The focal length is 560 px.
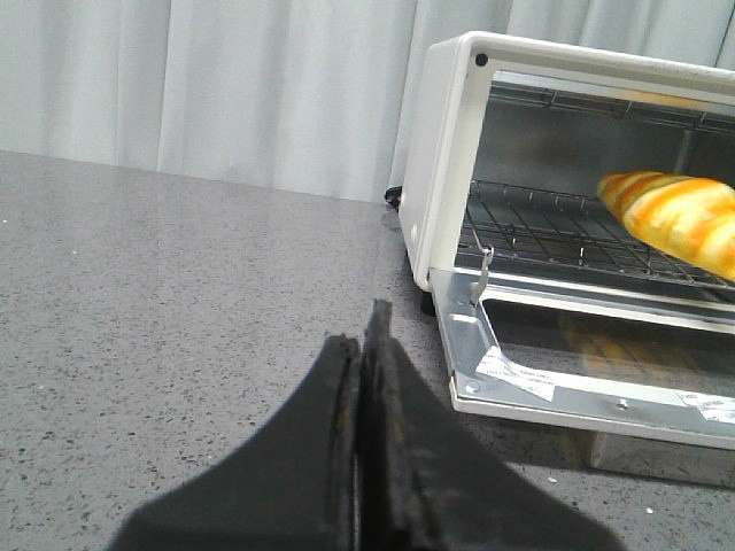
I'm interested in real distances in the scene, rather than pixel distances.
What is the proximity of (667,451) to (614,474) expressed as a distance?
0.03 m

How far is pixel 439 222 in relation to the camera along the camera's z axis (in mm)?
399

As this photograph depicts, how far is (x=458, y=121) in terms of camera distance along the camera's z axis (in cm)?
37.4

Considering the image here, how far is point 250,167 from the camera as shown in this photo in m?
0.77

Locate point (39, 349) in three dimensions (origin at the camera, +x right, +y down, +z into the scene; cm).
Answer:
(-18.2, 5.5, 31.4)

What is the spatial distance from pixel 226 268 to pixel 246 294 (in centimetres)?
5.9

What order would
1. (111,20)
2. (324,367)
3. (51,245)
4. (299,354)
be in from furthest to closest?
(111,20) > (51,245) > (299,354) > (324,367)

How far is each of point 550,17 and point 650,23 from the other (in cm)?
12.4

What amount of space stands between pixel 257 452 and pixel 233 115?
2.367 ft

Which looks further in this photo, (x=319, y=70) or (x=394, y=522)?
(x=319, y=70)

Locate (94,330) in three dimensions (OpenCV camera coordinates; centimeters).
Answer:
(-16.6, 4.9, 34.4)

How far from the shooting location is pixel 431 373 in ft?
1.15

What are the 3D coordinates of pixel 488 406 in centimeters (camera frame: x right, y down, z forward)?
(5.6, 7.3, 26.3)

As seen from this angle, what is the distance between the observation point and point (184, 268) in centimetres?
46.1

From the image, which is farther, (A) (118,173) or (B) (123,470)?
(A) (118,173)

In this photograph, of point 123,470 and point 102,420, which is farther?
point 102,420

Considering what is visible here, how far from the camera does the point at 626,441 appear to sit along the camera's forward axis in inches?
10.64

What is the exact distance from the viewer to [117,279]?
0.42m

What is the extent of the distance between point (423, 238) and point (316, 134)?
40.1 centimetres

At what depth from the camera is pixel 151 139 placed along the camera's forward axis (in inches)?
29.60

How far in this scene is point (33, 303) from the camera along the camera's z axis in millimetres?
365

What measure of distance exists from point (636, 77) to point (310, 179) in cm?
48.8

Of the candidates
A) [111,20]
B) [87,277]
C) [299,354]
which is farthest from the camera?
[111,20]
